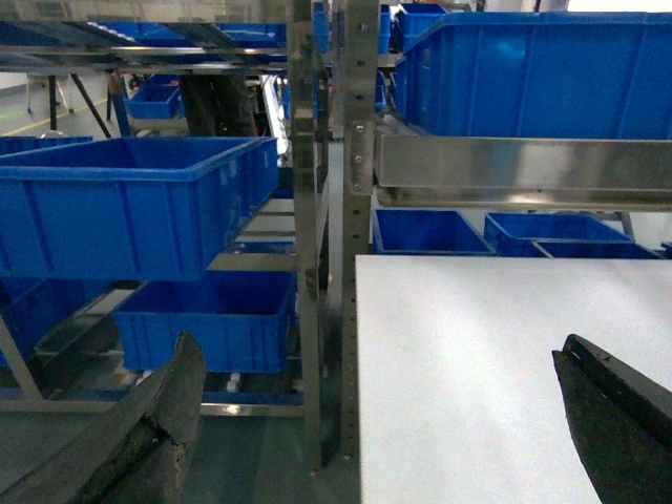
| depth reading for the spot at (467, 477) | 341mm |
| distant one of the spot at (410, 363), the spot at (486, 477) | the spot at (410, 363) |
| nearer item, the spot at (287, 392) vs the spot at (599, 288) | the spot at (599, 288) |
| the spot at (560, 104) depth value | 562mm |
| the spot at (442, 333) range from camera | 499mm |
